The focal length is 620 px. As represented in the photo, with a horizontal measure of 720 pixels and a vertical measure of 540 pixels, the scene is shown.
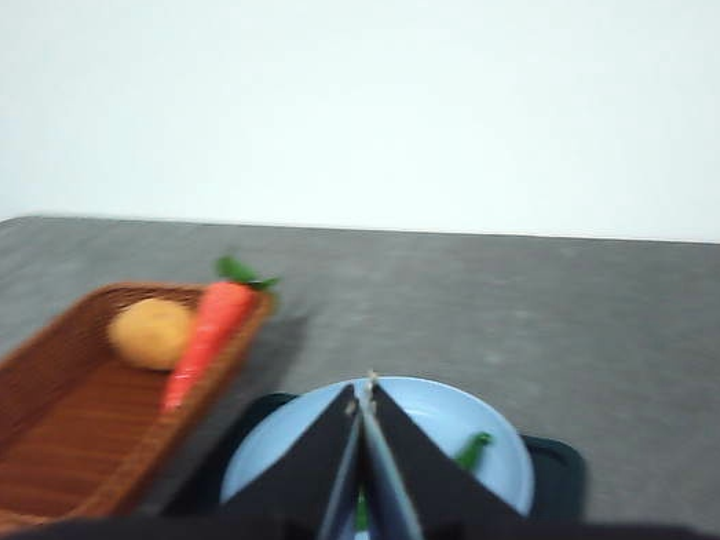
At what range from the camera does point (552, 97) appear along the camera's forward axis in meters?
0.680

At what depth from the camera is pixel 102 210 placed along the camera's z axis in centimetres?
96.6

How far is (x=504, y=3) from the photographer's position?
2.135 feet

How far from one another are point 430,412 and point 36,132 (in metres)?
0.768

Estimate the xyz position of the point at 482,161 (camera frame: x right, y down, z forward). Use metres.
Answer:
(0.146, -0.129, 0.742)

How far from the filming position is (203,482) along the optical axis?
17.65 inches

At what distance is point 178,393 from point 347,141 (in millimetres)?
420

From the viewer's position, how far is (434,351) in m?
0.572

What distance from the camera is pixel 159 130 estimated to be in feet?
2.838

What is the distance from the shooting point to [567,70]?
663 mm

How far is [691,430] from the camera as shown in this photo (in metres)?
0.451

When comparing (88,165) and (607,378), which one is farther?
(88,165)

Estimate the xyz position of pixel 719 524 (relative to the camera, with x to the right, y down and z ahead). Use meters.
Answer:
(0.220, 0.156, 0.378)

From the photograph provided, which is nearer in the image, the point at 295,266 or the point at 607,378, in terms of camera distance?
the point at 607,378

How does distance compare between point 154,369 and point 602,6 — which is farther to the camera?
point 602,6

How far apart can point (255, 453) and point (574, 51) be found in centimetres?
51.2

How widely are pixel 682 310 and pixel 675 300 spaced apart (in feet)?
0.060
